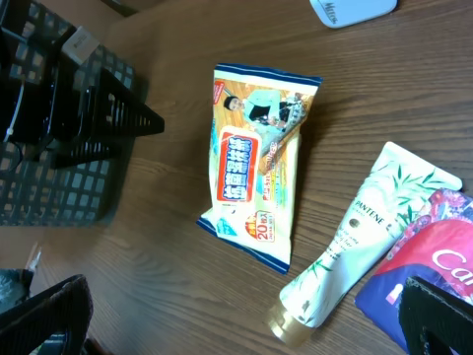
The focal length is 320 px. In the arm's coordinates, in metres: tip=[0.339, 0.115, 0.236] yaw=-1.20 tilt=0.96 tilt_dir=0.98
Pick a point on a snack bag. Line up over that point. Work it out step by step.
Snack bag: at (262, 95)
Where the gripper would land: (421, 283)
Gap right in the image ≈ -0.111 m
Gap up in the image ≈ 0.191 m
Image right, in the arm's axes = (cos(yaw), sin(yaw)) = (cos(-1.20), sin(-1.20)) = (0.362, -0.932)
Image up, in the arm's axes = (-sin(yaw), cos(yaw)) = (0.932, 0.362)
Move = gap right × image right + gap up × image up = -0.111 × (0.362, -0.932) + 0.191 × (0.932, 0.362) = (0.138, 0.173) m
Target = tip + move = (0.339, 0.115) + (0.138, 0.173) = (0.477, 0.288) m
Distance to move = √(0.138² + 0.173²) = 0.221 m
Lined up before the move (within 0.02 m)? 0.221 ≥ 0.02, so no
